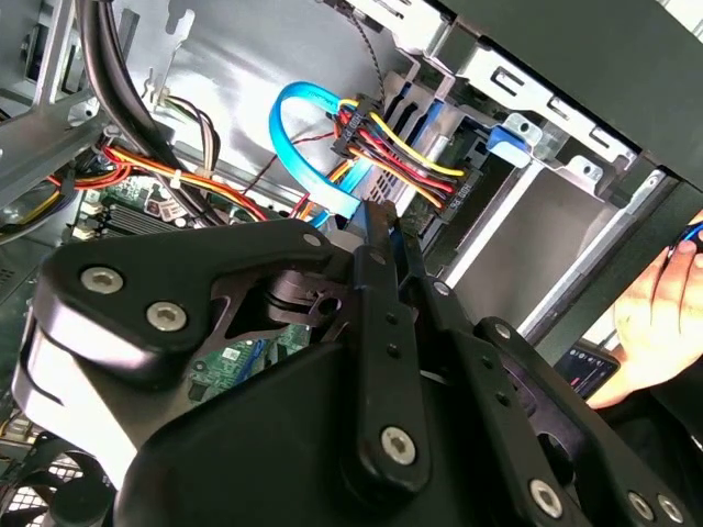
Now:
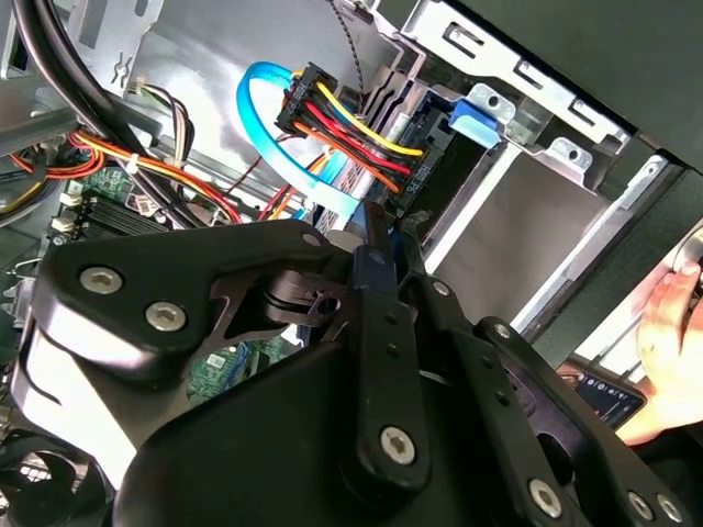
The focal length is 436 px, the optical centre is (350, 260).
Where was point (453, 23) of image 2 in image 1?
[499, 67]
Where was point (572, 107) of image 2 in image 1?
[592, 133]
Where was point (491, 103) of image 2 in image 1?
[522, 129]
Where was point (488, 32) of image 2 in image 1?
[529, 75]
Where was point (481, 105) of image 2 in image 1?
[514, 131]
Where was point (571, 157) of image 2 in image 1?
[585, 171]
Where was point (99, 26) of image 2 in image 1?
[130, 44]
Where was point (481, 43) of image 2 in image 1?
[522, 83]
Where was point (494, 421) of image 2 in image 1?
on the gripper
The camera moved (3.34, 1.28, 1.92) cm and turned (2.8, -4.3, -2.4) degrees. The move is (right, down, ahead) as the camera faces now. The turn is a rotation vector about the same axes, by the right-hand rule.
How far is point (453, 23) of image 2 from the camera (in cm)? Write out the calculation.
In image 1: (499, 67)
Lens distortion: small
Without the rotation = (499, 67) rotated by (-2.8, 4.3, 2.4) degrees = (541, 94)
Disparity in x = 541 - 453 = 88 px
Pixels from centre = 541 - 350 = 191 px
Depth = (focal length × move right - pixels from centre × move ahead) / disparity = (436 × 3.34 - 191 × 1.92) / 88 = (1456.24 - 366.72) / 88 = 1089.52 / 88 = 12.4 cm
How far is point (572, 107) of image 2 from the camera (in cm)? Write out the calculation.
In image 1: (592, 133)
Lens distortion: small
Without the rotation = (592, 133) rotated by (-2.8, 4.3, 2.4) degrees = (638, 162)
Disparity in x = 638 - 572 = 66 px
Pixels from centre = 638 - 350 = 288 px
Depth = (focal length × move right - pixels from centre × move ahead) / disparity = (436 × 3.34 - 288 × 1.92) / 66 = (1456.24 - 552.96) / 66 = 903.28 / 66 = 13.7 cm
